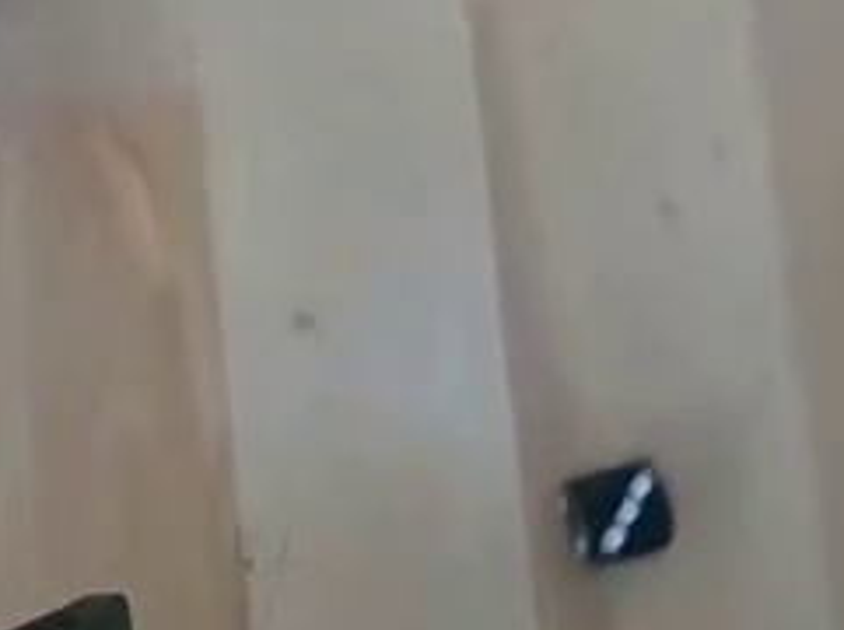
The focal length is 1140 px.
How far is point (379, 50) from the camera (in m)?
0.178
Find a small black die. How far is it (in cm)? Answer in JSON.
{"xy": [618, 512], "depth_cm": 16.4}
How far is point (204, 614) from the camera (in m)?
0.170
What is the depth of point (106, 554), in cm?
17.0
